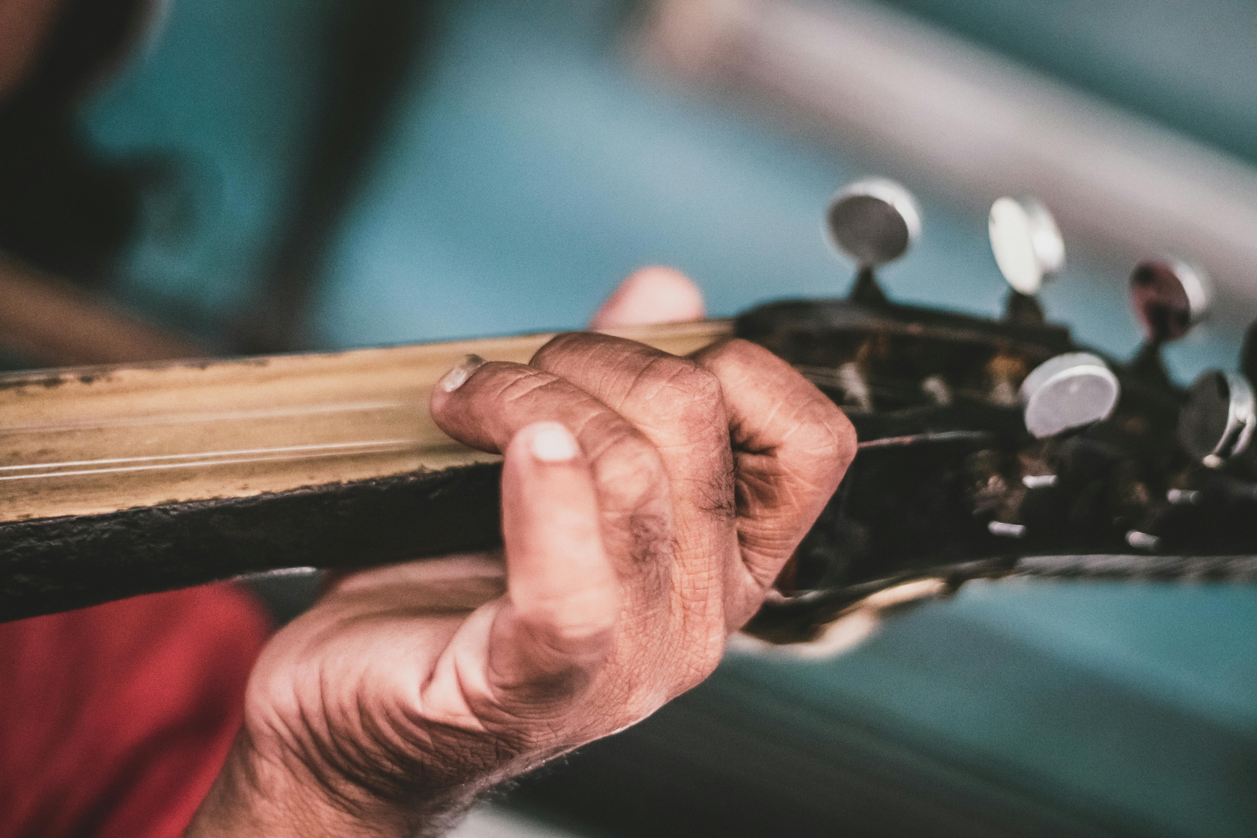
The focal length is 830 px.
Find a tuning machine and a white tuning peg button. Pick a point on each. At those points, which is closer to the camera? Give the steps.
Tuning machine: pixel (1024, 253), depth ≈ 14.8 cm
White tuning peg button: pixel (1068, 393), depth ≈ 12.4 cm
Comparison: 12.4 < 14.8
Closer: white tuning peg button
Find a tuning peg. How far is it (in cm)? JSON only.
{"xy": [1165, 309], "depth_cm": 16.0}
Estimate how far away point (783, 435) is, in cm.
10.7
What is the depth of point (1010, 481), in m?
0.137
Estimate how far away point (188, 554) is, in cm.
9.8
